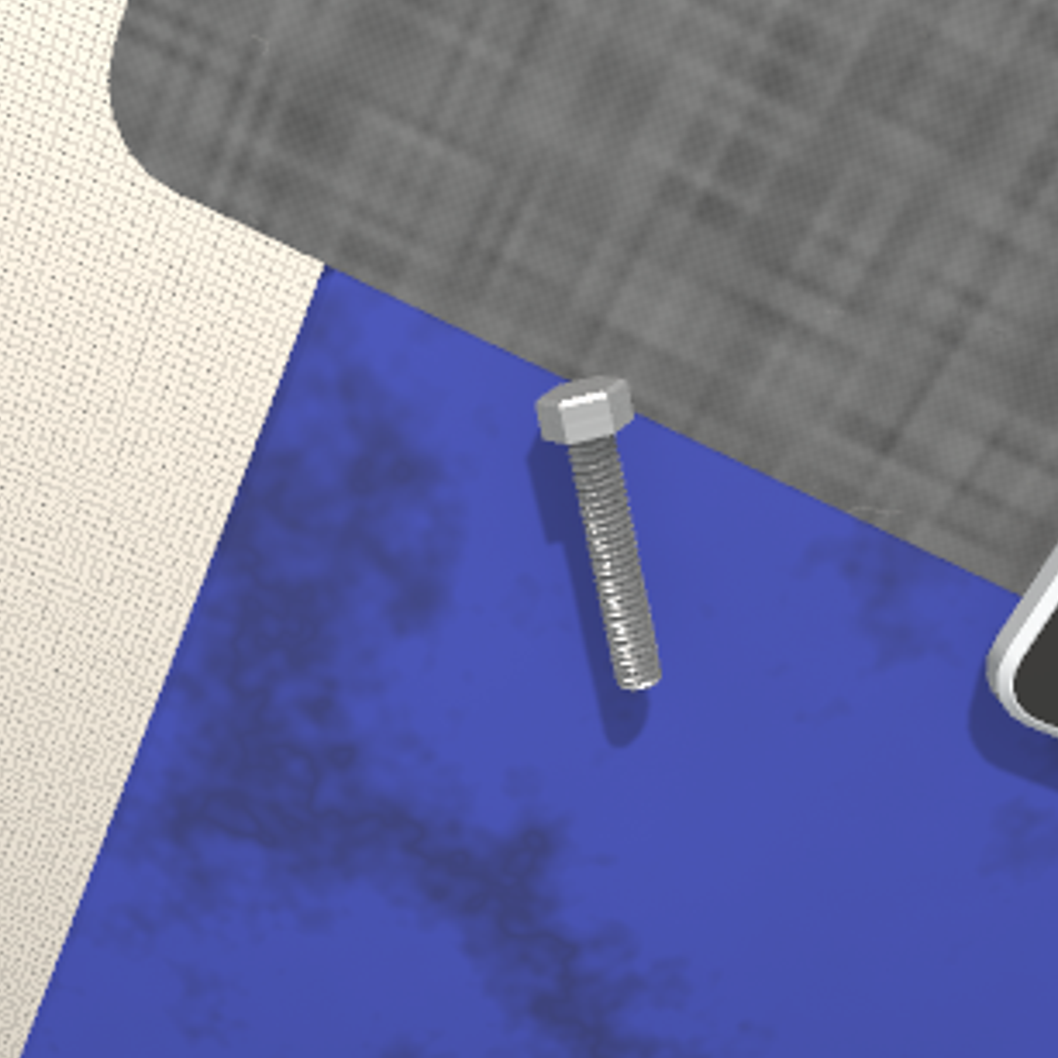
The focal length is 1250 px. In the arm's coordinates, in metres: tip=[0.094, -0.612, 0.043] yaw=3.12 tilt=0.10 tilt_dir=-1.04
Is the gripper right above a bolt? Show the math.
Bolt: at (604, 515)
Going straight down, the gripper lands at: (524, 481)
Gap right in the image ≈ 0.013 m
Gap up in the image ≈ -0.003 m
Image right, in the arm's axes = (cos(yaw), sin(yaw)) = (cos(3.12), sin(3.12)) = (-1.000, 0.022)
Image up, in the arm's axes = (-sin(yaw), cos(yaw)) = (-0.022, -1.000)
Move = gap right * image right + gap up * image up = 0.013 * (-1.000, 0.022) + (-0.003) * (-0.022, -1.000) = (-0.013, 0.003) m
Goal = tip + move = (0.094, -0.612) + (-0.013, 0.003) = (0.081, -0.609) m
Distance to move = sqrt((-0.013)^2 + 0.003^2) = 0.013 m
Lined up (within 0.02 m)? 0.013 < 0.02, so yes
